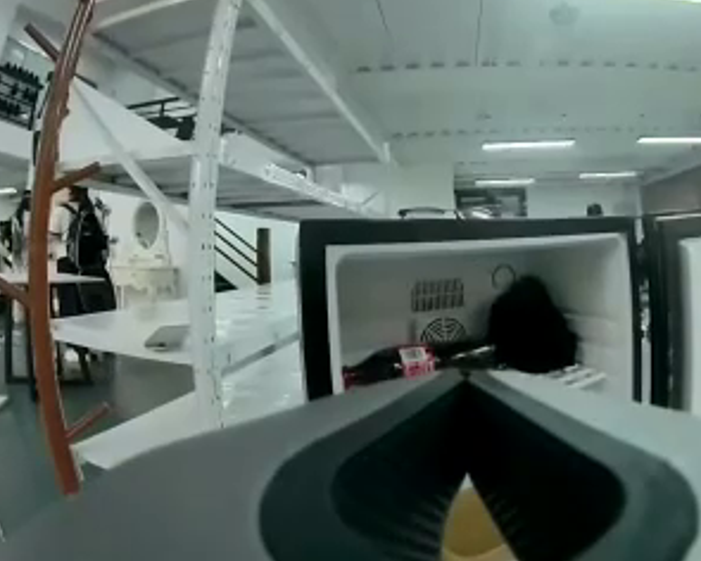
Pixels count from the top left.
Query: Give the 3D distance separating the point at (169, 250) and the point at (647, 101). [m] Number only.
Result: 5.90
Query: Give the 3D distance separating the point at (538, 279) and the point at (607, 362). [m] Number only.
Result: 0.18
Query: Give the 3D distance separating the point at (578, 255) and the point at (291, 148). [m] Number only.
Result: 2.11
